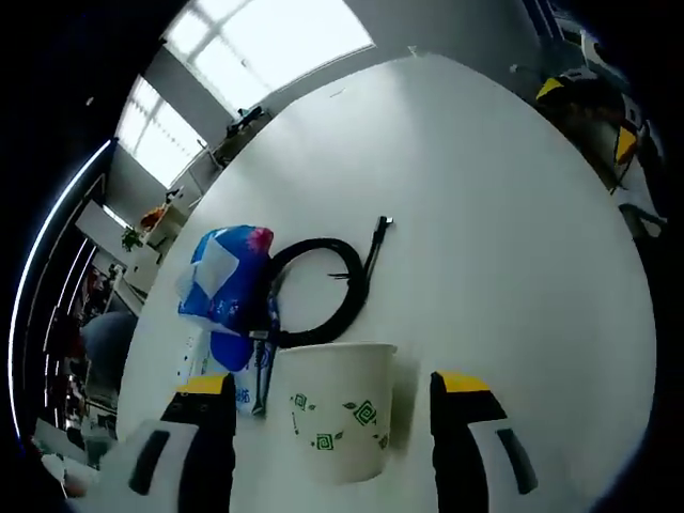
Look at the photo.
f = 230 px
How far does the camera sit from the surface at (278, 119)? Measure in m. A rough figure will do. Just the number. 1.10
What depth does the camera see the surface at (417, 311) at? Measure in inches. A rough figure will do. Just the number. 7
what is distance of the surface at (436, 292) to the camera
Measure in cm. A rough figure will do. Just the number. 17
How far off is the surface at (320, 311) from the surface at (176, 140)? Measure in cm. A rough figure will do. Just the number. 376
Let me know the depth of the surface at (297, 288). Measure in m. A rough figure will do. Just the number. 0.25
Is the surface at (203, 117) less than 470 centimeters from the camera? yes
